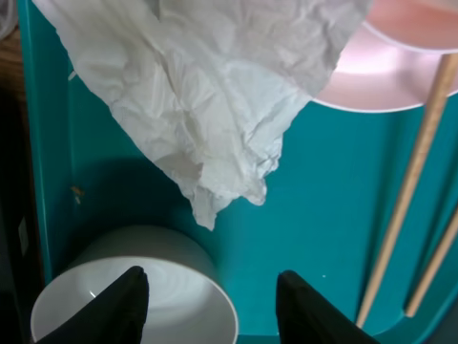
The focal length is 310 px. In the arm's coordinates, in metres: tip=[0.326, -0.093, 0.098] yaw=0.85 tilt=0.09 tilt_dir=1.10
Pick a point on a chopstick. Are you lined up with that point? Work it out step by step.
Chopstick: at (451, 60)
Where the gripper would land: (199, 173)
Error right in the image ≈ 0.115 m
Error up in the image ≈ 0.058 m
Image right, in the arm's axes = (cos(yaw), sin(yaw)) = (cos(0.85), sin(0.85)) = (0.660, 0.751)
Image up, in the arm's axes = (-sin(yaw), cos(yaw)) = (-0.751, 0.660)
Move = error right · image right + error up · image up = 0.115 · (0.660, 0.751) + 0.058 · (-0.751, 0.660) = (0.032, 0.125) m
Target = tip + move = (0.326, -0.093) + (0.032, 0.125) = (0.358, 0.032) m
Length of the move = √(0.032² + 0.125²) = 0.129 m
Lined up (within 0.02 m)? 0.129 ≥ 0.02, so no
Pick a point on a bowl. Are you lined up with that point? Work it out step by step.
Bowl: at (192, 316)
Where the gripper would land: (199, 173)
Error right in the image ≈ -0.006 m
Error up in the image ≈ -0.120 m
Image right, in the arm's axes = (cos(yaw), sin(yaw)) = (cos(0.85), sin(0.85)) = (0.660, 0.751)
Image up, in the arm's axes = (-sin(yaw), cos(yaw)) = (-0.751, 0.660)
Move = error right · image right + error up · image up = -0.006 · (0.660, 0.751) + (-0.120) · (-0.751, 0.660) = (0.086, -0.084) m
Target = tip + move = (0.326, -0.093) + (0.086, -0.084) = (0.412, -0.177) m
Length of the move = √(0.086² + (-0.084)²) = 0.120 m
Lined up (within 0.02 m)? 0.120 ≥ 0.02, so no
